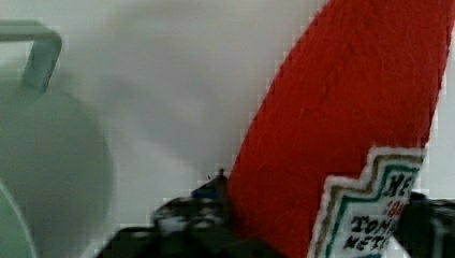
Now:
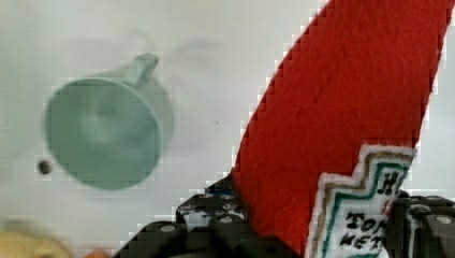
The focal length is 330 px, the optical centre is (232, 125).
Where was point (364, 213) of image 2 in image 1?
moved
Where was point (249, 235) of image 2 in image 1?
on the gripper
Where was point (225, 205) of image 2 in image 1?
on the gripper
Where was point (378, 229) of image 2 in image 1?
on the gripper
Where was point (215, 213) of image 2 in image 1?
on the gripper
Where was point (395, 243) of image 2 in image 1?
on the gripper
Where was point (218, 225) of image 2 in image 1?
on the gripper
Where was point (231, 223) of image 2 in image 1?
on the gripper
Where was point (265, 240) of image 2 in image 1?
on the gripper
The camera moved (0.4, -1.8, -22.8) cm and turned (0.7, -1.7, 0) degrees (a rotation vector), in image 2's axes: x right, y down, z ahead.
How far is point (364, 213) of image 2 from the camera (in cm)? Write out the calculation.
In image 1: it moved, so can't triangulate
Estimated depth: about 11.3 cm
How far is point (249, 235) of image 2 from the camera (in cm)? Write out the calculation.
In image 1: it moves with the camera, so can't triangulate
Estimated depth: about 9.7 cm
